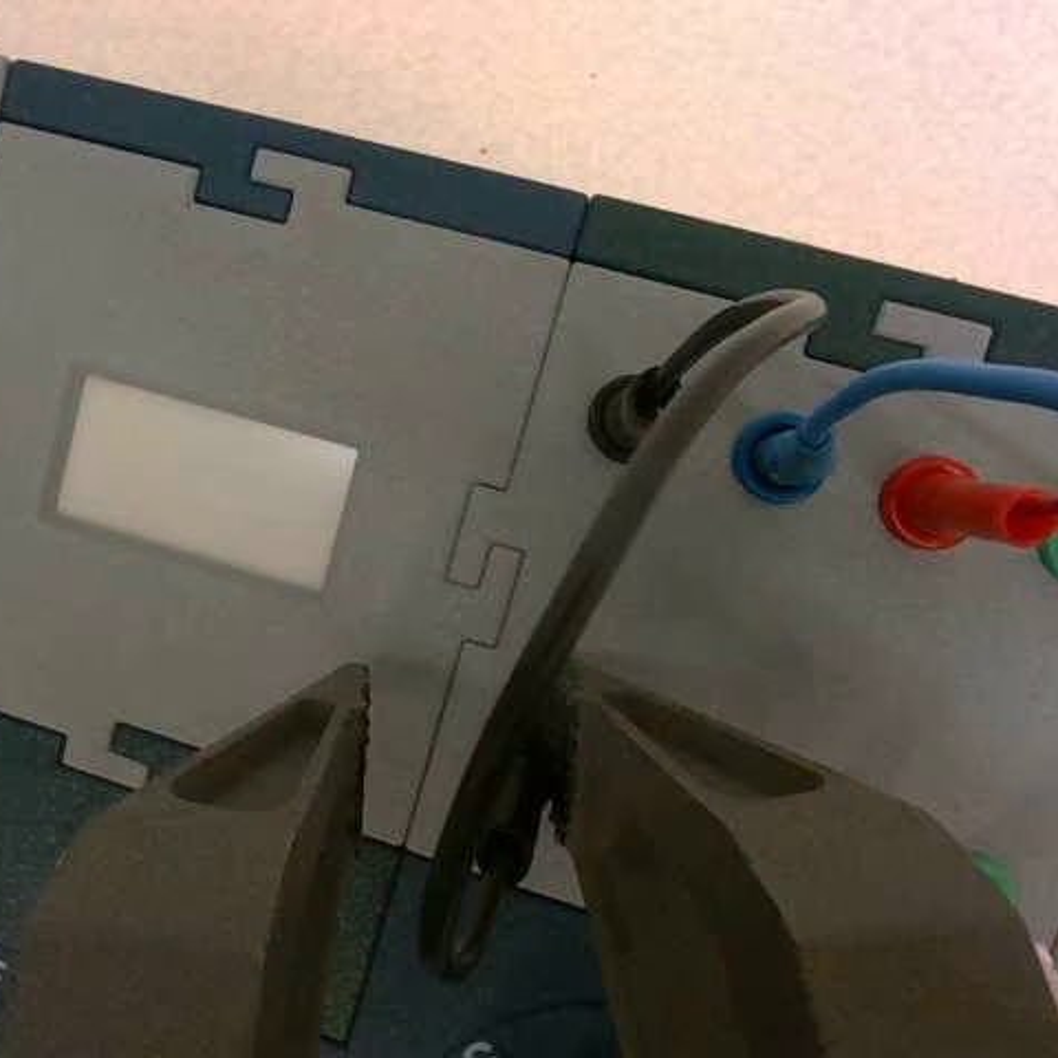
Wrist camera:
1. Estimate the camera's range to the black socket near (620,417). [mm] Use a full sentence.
In this image, the depth of the black socket near (620,417) is roughly 140mm.
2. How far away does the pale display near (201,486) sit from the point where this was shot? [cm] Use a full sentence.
Relative to the camera, the pale display near (201,486) sits at a depth of 15.3cm.
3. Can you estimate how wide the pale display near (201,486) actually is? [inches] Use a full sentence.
Edge to edge, the pale display near (201,486) spans 0.9in.
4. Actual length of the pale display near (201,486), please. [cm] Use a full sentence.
The true length of the pale display near (201,486), not its pixel size, is 4.8cm.
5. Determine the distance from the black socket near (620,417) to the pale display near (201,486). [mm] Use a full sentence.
The estimated distance from the pale display near (201,486) to the black socket near (620,417) is 67mm.
